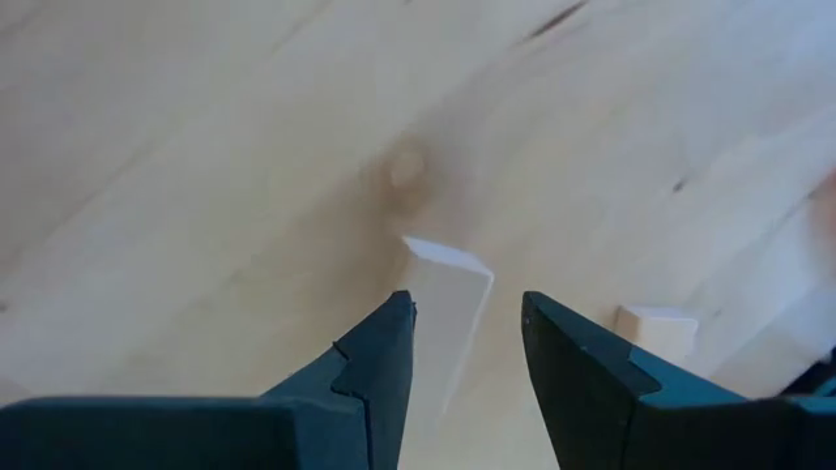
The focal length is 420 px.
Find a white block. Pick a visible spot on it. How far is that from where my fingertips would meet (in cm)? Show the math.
Where the fingertips would meet: pixel (461, 314), depth ≈ 11.0 cm
White block: pixel (655, 327), depth ≈ 18.9 cm
Ahead = object depth - fingertip depth = 18.9 - 11.0 = 7.9 cm
Right of the fingertips ≈ 9.4 cm
Down from the fingertips ≈ 2.0 cm
Total distance = √(ahead² + right² + down²) = √(7.9² + 9.4² + 2.0²) = 12.4 cm
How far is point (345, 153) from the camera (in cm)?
15.0
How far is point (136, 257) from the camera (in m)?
0.14
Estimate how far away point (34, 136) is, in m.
0.13
